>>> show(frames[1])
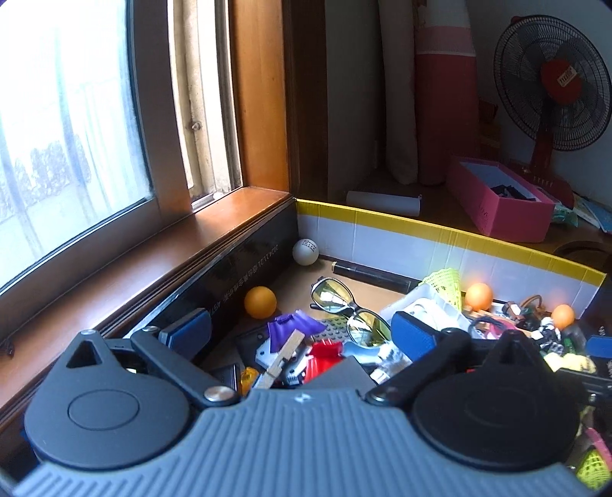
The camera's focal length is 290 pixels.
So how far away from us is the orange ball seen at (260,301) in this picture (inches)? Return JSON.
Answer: {"answer_in": 13.1}
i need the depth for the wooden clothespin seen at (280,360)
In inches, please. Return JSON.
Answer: {"answer_in": 10.0}
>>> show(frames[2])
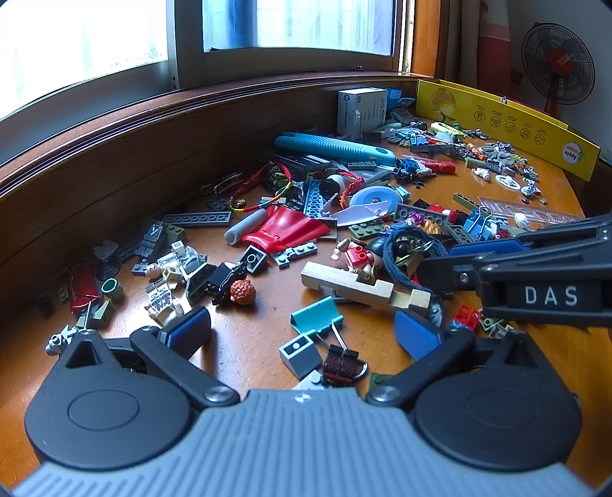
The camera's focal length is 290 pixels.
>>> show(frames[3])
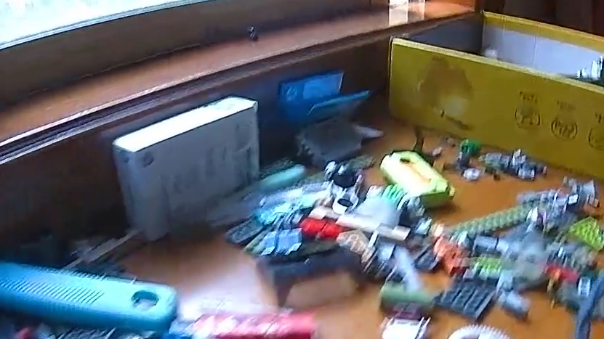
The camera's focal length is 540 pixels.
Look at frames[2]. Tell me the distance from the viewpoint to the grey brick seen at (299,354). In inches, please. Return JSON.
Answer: {"answer_in": 5.2}
